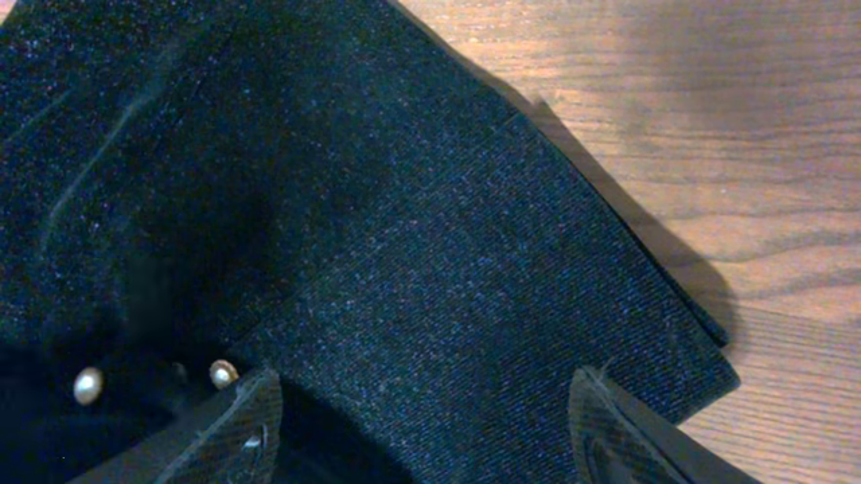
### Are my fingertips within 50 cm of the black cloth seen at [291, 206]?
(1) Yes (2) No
(1) Yes

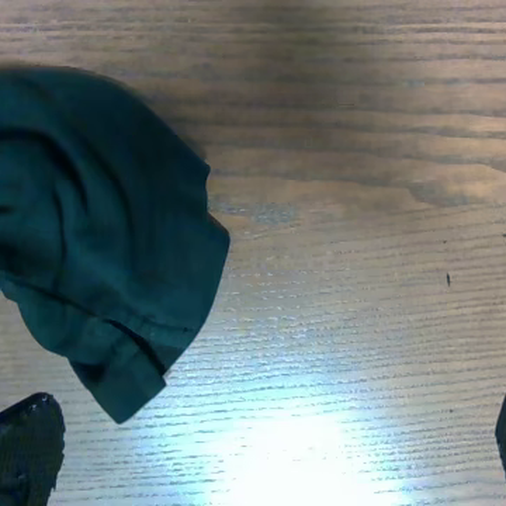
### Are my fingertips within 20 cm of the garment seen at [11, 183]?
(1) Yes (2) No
(1) Yes

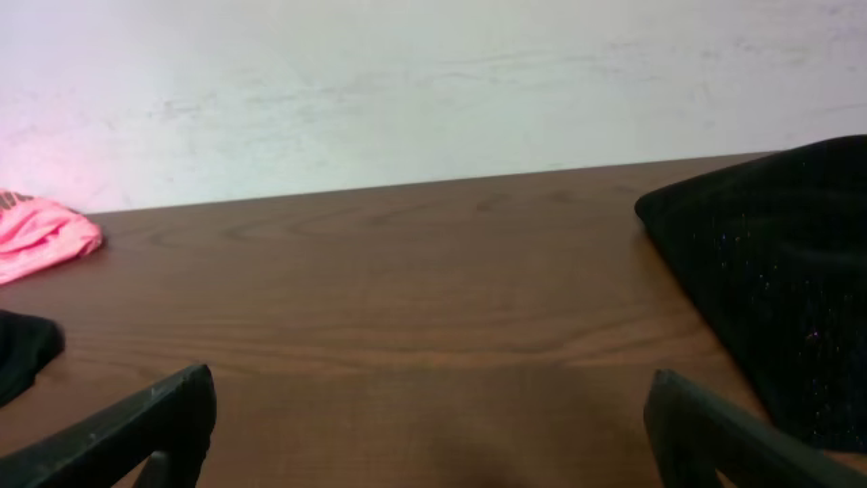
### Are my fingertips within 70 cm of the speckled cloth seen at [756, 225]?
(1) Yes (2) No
(1) Yes

